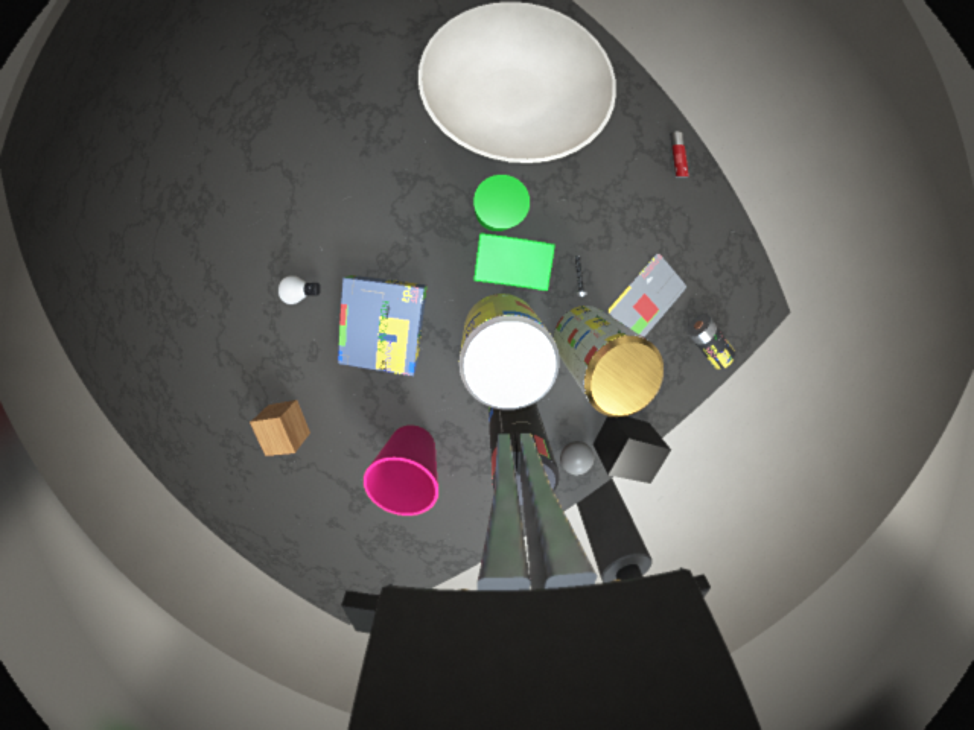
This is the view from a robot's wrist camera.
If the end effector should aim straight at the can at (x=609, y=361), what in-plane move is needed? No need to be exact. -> 0.07 meters right, then 0.01 meters up.
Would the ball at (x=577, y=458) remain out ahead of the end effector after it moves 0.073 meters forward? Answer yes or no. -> Yes.
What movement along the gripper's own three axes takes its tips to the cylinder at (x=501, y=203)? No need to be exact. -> 0.00 meters left, then 0.12 meters up, then 0.13 meters forward.
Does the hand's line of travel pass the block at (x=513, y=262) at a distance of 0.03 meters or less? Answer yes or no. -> No.
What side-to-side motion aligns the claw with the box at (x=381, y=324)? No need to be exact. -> 0.11 meters left.
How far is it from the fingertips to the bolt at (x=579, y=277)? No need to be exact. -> 0.23 meters.
